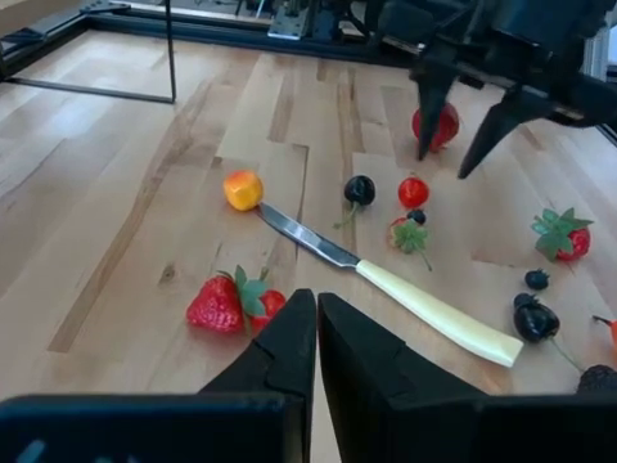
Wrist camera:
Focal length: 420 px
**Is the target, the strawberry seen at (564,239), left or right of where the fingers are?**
right

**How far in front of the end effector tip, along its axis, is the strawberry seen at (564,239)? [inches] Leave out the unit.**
8

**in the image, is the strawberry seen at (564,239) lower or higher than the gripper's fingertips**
higher

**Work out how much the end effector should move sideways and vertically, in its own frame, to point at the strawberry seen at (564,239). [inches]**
right: 8; down: 2

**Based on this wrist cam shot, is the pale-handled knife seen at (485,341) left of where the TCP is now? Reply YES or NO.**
NO

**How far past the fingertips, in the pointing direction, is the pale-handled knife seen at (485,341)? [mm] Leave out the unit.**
110

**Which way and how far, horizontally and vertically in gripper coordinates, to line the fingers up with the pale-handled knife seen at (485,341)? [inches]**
right: 4; down: 3

